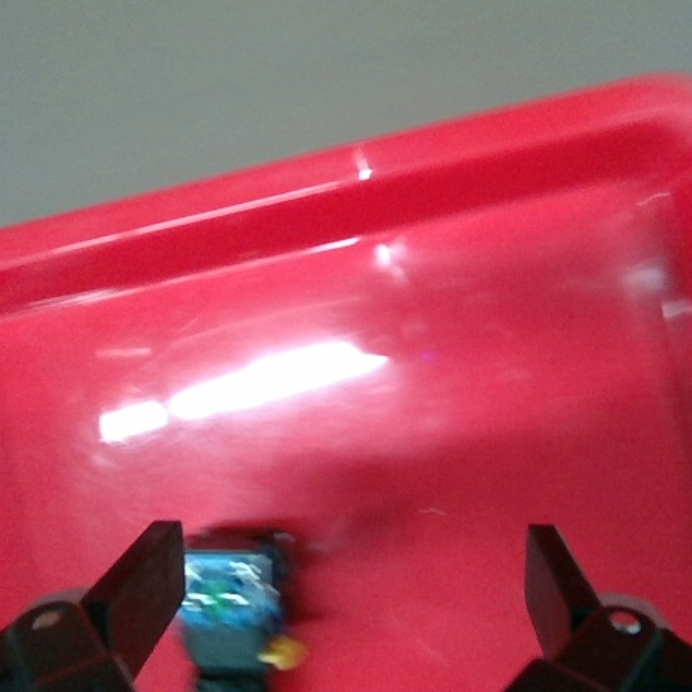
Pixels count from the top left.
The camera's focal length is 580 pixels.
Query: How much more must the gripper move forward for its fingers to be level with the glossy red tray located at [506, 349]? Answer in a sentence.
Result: The gripper's remaining advance to be level with the glossy red tray located at [506, 349] is 0.053 m.
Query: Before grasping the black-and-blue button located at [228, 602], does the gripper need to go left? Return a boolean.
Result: true
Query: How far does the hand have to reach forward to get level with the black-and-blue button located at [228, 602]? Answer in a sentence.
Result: The black-and-blue button located at [228, 602] lies ahead of the gripper tips, along the gripper axis, by 0.024 m.
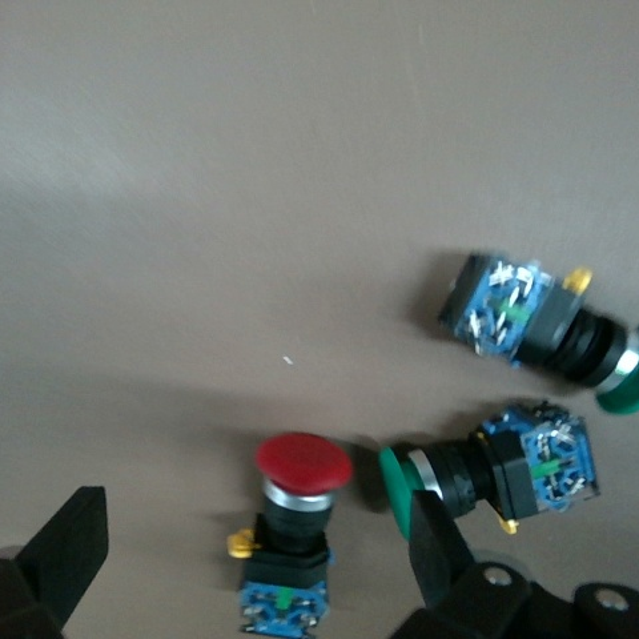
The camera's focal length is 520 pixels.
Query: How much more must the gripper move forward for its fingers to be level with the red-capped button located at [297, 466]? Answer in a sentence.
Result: The gripper's remaining advance to be level with the red-capped button located at [297, 466] is 0.037 m.
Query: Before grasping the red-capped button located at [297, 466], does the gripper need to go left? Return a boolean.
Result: false
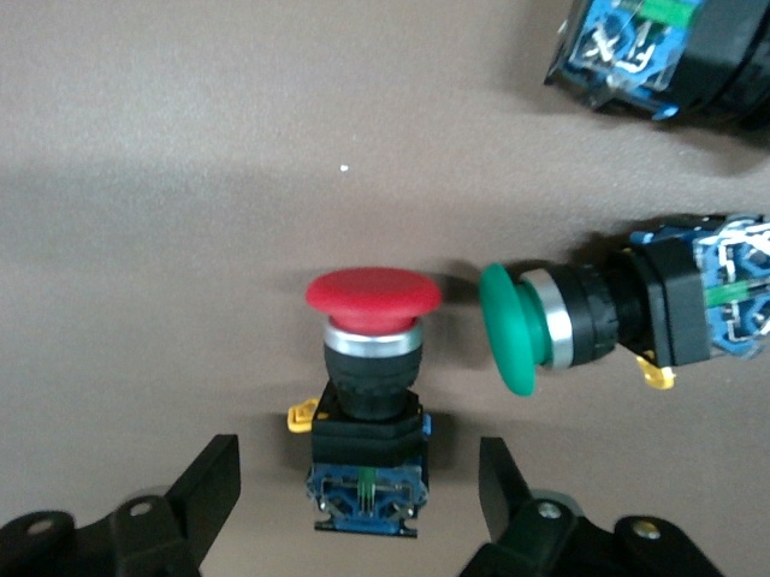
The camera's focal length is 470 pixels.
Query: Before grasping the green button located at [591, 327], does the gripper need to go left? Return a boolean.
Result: false
